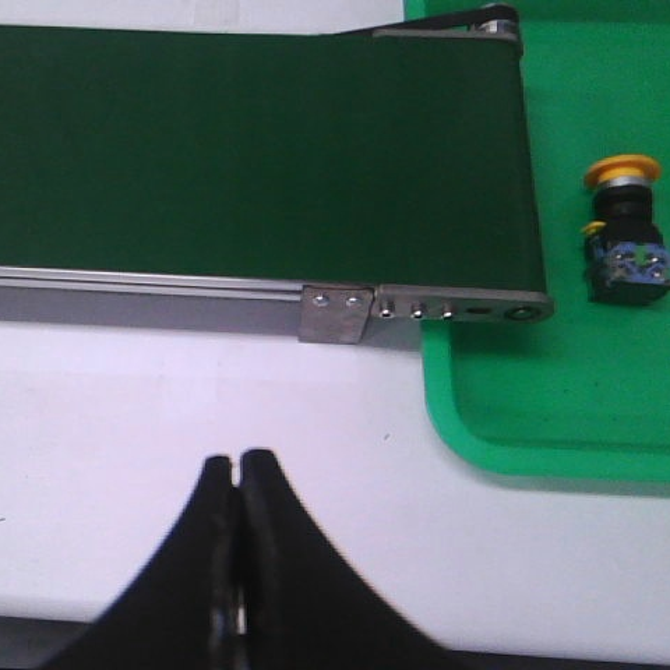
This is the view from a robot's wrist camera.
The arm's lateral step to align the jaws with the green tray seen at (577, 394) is 17.2 centimetres to the right.
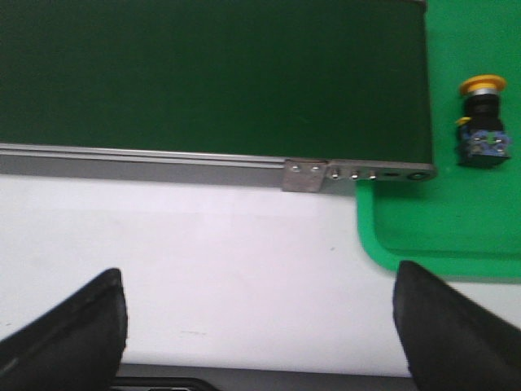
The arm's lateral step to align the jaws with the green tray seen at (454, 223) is 16.6 centimetres to the right.
